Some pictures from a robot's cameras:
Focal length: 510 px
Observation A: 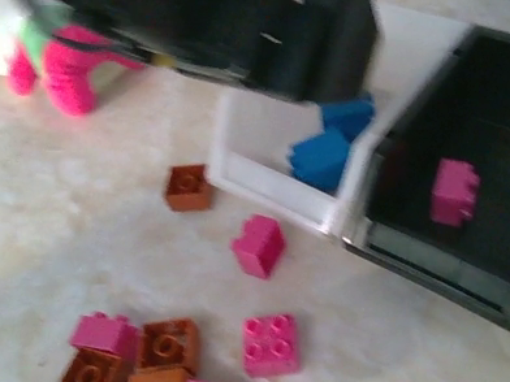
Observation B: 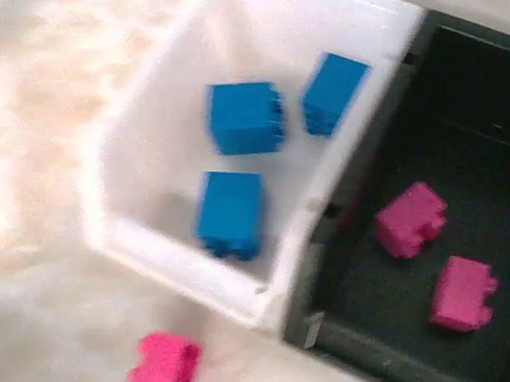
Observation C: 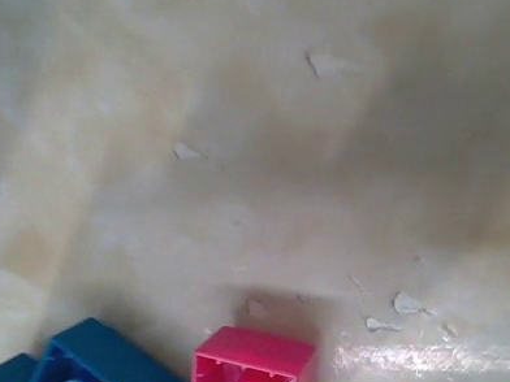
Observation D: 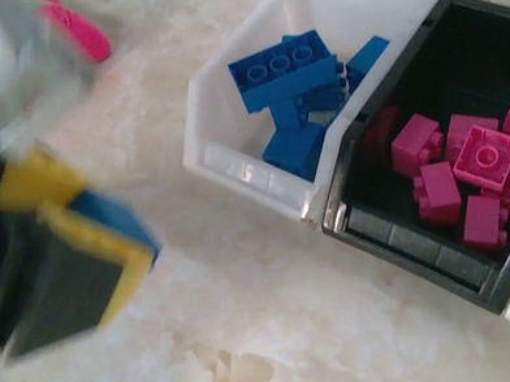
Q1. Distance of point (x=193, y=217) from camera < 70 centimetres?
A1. yes

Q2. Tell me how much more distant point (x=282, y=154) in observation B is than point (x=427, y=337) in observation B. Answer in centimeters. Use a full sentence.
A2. The front-to-back separation from point (x=427, y=337) in observation B back to point (x=282, y=154) in observation B is 6.4 centimetres.

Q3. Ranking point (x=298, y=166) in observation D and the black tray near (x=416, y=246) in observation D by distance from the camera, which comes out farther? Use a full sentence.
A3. When point (x=298, y=166) in observation D and the black tray near (x=416, y=246) in observation D are compared by camera distance, the farther is point (x=298, y=166) in observation D.

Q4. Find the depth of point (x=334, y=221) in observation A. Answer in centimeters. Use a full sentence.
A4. Point (x=334, y=221) in observation A has a depth from the camera of 32.4 centimetres.

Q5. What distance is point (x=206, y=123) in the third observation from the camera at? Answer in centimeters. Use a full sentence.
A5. The camera is separated from point (x=206, y=123) in the third observation by 16.1 centimetres.

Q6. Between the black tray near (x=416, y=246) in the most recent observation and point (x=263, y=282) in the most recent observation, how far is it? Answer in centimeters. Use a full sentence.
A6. Point (x=263, y=282) in the most recent observation and the black tray near (x=416, y=246) in the most recent observation are 11.1 centimetres apart.

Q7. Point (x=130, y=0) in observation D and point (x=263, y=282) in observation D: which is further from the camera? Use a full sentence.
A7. From the camera's viewpoint, the farther of point (x=130, y=0) in observation D and point (x=263, y=282) in observation D is point (x=130, y=0) in observation D.

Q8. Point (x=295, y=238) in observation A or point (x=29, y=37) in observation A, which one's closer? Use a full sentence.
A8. Of point (x=295, y=238) in observation A and point (x=29, y=37) in observation A, the one nearer the lens is point (x=295, y=238) in observation A.

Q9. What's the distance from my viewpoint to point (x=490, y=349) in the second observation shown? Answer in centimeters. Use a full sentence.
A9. Looking through the camera, point (x=490, y=349) in the second observation shown is about 25.6 centimetres away.

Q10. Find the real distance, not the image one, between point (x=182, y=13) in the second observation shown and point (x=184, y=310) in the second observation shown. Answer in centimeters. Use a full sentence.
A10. The straight-line distance between point (x=182, y=13) in the second observation shown and point (x=184, y=310) in the second observation shown is 16.6 centimetres.

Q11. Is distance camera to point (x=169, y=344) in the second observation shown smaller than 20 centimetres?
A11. no

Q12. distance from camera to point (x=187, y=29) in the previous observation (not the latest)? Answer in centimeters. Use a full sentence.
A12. Relative to the camera, point (x=187, y=29) in the previous observation (not the latest) sits at a depth of 15.9 centimetres.

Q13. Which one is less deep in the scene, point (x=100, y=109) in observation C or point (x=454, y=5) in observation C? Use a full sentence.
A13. Between point (x=100, y=109) in observation C and point (x=454, y=5) in observation C, the one more in the foreground is point (x=454, y=5) in observation C.

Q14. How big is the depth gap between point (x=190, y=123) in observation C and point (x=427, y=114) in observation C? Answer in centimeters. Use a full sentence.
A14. Depth-wise, point (x=190, y=123) in observation C exceeds point (x=427, y=114) in observation C by 2.8 centimetres.

